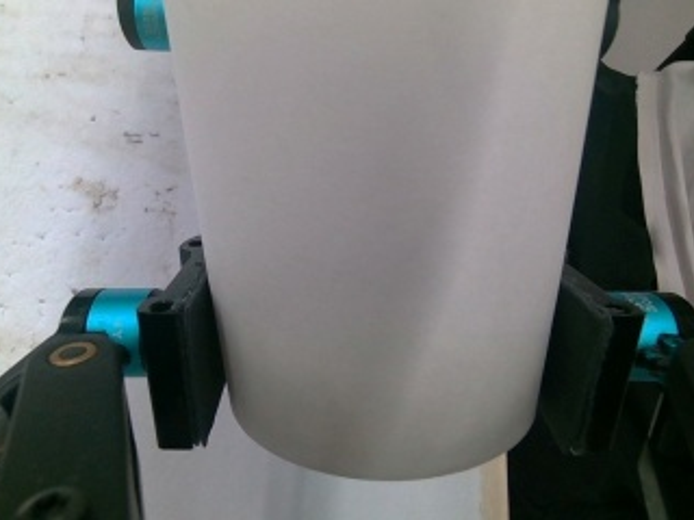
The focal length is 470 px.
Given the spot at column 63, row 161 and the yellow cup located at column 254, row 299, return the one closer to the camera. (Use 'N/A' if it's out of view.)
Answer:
N/A
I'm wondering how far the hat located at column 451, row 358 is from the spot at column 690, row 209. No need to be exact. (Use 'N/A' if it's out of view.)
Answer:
N/A
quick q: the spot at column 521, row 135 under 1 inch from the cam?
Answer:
No.
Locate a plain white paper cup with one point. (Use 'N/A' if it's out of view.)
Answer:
column 376, row 228
